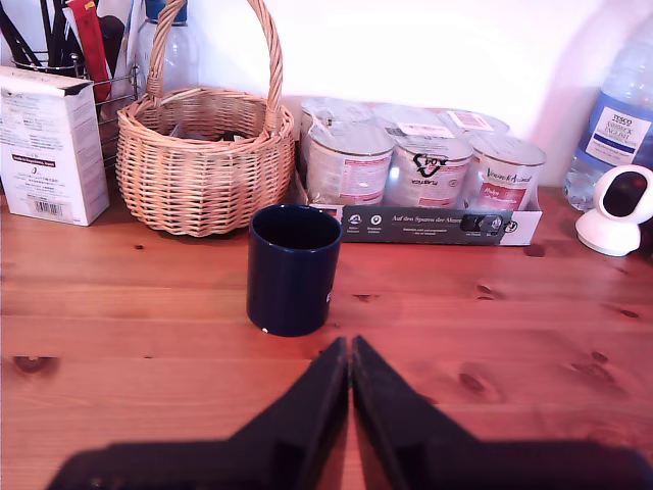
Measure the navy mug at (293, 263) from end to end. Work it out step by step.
Physical size ≈ 12.3 cm
Edges: (291, 336), (296, 205)
Size in the image = sqrt((296 - 291)^2 + (336 - 205)^2) = 131 px
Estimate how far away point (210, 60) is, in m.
0.646
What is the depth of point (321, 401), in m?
0.093
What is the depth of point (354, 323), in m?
0.454
